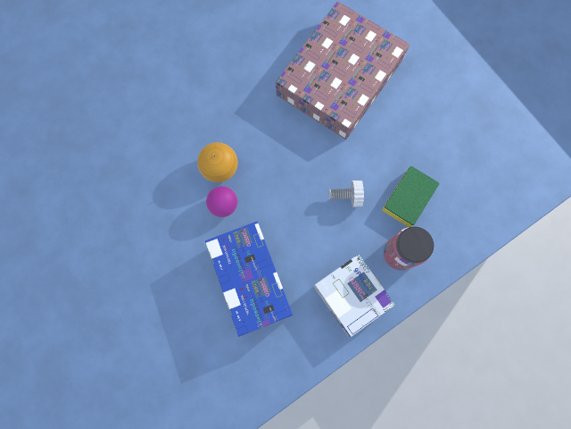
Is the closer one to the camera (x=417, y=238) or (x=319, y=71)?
(x=417, y=238)

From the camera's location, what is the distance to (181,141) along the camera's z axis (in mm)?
891

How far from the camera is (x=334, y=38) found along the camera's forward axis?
87.6cm

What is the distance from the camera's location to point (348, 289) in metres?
0.782

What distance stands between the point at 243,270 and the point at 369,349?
788mm

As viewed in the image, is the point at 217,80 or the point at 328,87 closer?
the point at 328,87

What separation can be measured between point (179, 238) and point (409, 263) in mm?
412

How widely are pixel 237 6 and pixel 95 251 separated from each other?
570mm

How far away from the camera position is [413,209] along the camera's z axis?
830mm

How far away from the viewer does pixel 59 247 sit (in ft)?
2.778

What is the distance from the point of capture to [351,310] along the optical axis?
77.4 cm

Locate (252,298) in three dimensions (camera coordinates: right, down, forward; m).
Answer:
(-0.054, 0.139, 0.760)

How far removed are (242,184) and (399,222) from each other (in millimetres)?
302

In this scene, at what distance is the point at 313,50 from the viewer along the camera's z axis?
87.1 cm

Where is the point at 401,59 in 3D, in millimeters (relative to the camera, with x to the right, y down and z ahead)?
(224, -300, 891)

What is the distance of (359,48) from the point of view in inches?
34.30

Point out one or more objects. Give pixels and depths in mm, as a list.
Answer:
- jar (409, 248): 735 mm
